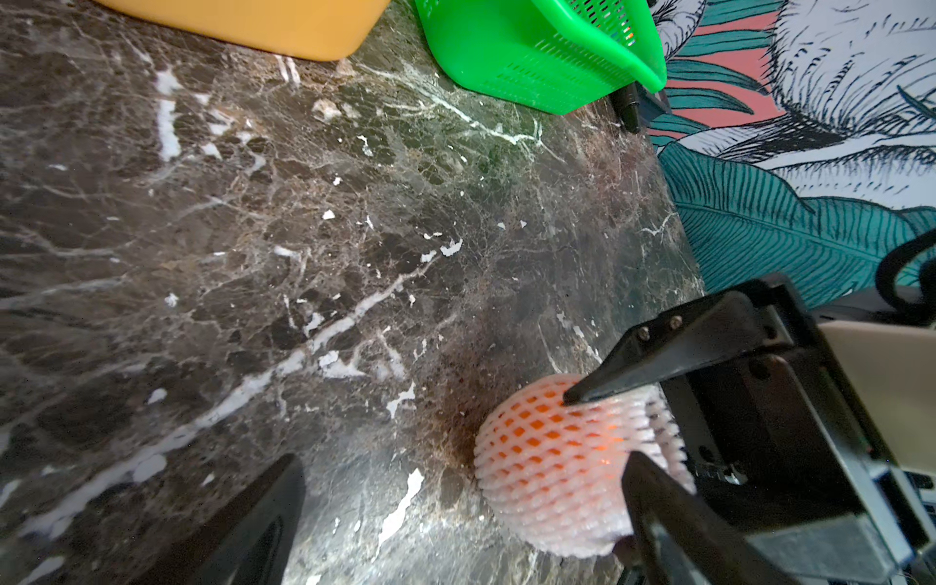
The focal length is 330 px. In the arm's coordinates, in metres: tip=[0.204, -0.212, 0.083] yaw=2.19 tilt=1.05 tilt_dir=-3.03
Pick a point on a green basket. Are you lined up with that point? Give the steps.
Green basket: at (547, 55)
Spot straight below the gripper: (358, 455)
Offset right in the picture ~ 0.080 m
Offset up in the picture ~ 0.238 m
Picture right, in the arm's axes = (cos(yaw), sin(yaw)) = (cos(2.19), sin(2.19)) = (-0.580, 0.814)
Picture up, in the arm's axes = (-sin(yaw), cos(yaw)) = (-0.814, -0.580)
Move = offset right * picture right + offset up * picture up = 0.080 * (-0.580, 0.814) + 0.238 * (-0.814, -0.580) = (-0.240, -0.073) m
New position = tip + move = (0.204, -0.212) + (-0.240, -0.073) = (-0.036, -0.285) m
Length of the move = sqrt((-0.240)**2 + (-0.073)**2) = 0.251 m
Lined up (within 0.02 m)? 0.251 >= 0.02, so no
